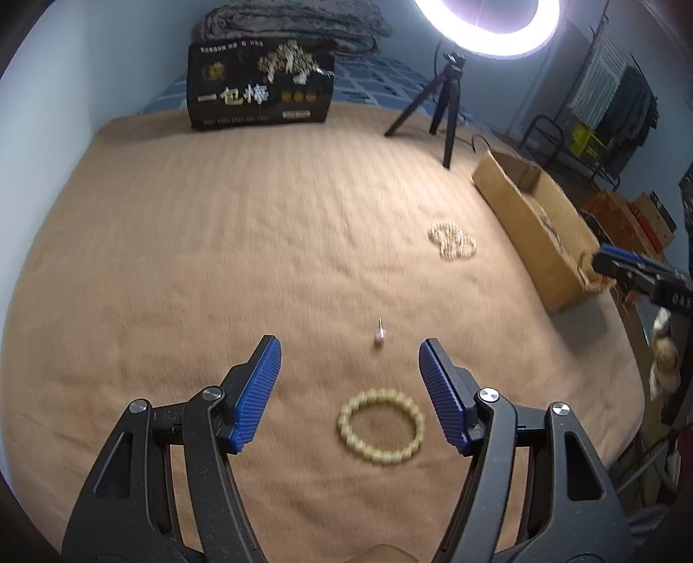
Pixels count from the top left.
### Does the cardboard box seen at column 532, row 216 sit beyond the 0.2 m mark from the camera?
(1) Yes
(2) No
(1) Yes

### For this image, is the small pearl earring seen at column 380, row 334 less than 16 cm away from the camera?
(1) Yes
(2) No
(2) No

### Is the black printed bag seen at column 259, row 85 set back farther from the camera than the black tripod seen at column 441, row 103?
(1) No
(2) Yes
(1) No

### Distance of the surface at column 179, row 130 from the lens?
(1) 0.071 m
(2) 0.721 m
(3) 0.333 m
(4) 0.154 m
(3) 0.333 m

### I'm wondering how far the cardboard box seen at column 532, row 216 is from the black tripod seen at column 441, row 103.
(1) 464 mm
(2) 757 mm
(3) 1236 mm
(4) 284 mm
(4) 284 mm

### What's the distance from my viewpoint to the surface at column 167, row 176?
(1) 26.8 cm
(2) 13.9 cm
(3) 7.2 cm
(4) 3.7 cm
(1) 26.8 cm

